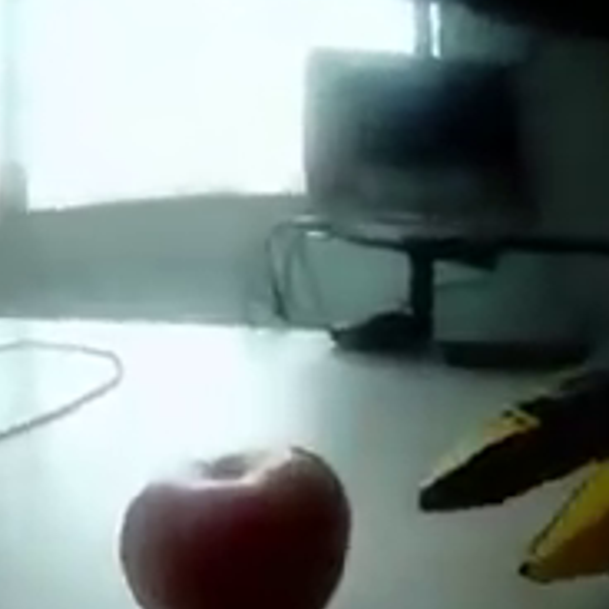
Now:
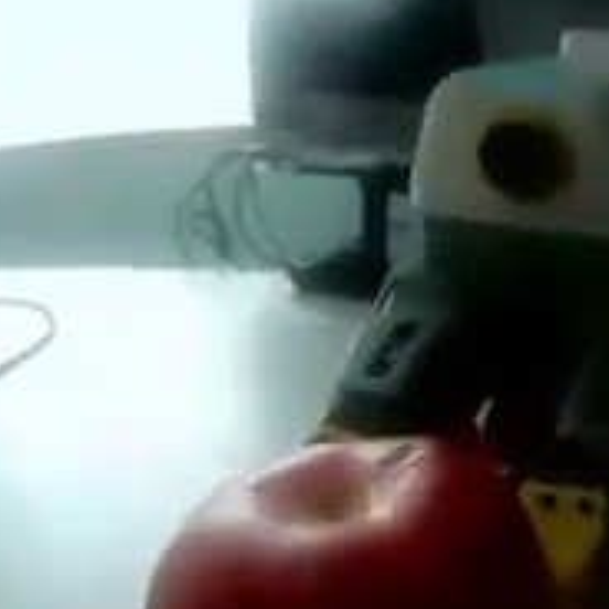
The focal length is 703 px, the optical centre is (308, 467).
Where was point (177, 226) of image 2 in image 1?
[241, 288]
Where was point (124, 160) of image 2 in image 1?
[198, 222]
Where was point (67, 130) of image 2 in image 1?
[146, 192]
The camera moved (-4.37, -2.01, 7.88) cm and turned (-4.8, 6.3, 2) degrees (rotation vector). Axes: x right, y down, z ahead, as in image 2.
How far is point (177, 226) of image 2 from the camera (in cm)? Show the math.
Same point in image 1: (241, 288)
Lens distortion: too large to triangulate
Depth ~ 128.9 cm
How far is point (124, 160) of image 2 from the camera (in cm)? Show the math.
Same point in image 1: (198, 222)
Lens distortion: too large to triangulate
Depth ~ 125.9 cm
